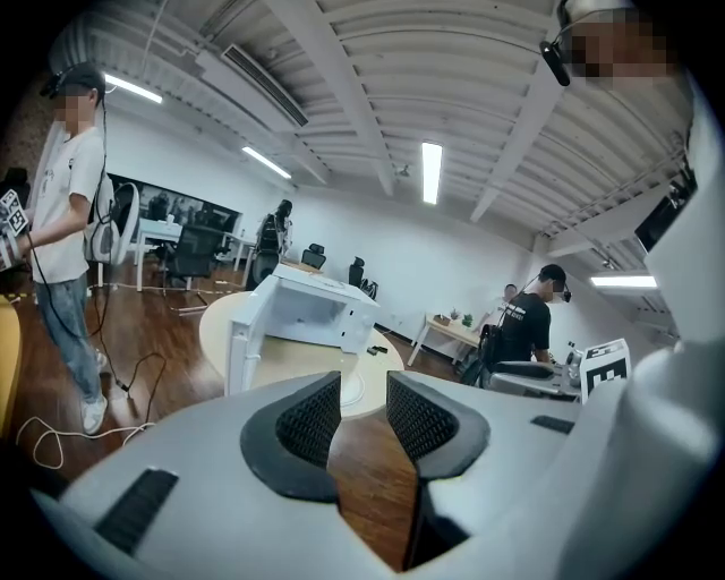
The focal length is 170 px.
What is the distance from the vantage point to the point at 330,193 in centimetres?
363.9

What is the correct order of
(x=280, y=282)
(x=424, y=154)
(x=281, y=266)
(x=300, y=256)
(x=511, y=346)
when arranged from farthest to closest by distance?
1. (x=300, y=256)
2. (x=424, y=154)
3. (x=511, y=346)
4. (x=281, y=266)
5. (x=280, y=282)

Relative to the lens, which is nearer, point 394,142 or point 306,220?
point 394,142

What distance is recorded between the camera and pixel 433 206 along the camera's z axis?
294.2 centimetres

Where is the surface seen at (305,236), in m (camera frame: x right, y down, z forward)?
(-1.370, -1.279, 3.872)

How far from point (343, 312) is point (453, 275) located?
2.815 m

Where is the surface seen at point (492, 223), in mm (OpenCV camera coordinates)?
(2381, -1218, 2603)

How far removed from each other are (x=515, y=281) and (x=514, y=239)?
77.7 centimetres

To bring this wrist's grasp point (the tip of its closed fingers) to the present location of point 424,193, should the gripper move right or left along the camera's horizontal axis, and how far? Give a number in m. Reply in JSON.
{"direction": "right", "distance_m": 0.828}

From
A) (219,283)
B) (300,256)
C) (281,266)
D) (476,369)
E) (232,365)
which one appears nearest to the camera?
(232,365)

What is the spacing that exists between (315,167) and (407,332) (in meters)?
3.924

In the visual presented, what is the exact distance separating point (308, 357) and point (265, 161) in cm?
368.7

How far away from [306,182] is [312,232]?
1345 mm

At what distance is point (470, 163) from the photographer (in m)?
1.766

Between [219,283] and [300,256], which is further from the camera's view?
[300,256]

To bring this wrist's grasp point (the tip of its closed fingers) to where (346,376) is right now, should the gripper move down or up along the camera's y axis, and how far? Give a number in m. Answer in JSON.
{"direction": "down", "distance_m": 0.265}

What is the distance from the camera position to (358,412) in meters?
0.439

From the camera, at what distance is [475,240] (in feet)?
8.979

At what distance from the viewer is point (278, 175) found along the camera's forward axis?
11.388 ft

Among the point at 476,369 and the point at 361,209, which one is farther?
the point at 361,209

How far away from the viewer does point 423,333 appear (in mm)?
2303

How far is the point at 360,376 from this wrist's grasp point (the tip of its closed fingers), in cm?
57.8

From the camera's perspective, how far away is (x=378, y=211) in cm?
329.8

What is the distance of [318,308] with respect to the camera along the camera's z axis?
0.875 metres

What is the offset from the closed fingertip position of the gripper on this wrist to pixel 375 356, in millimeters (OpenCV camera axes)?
(55, 276, 702)

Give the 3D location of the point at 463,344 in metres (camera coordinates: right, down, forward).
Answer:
(1.914, 1.049, 2.894)

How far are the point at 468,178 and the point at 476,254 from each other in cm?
135.1
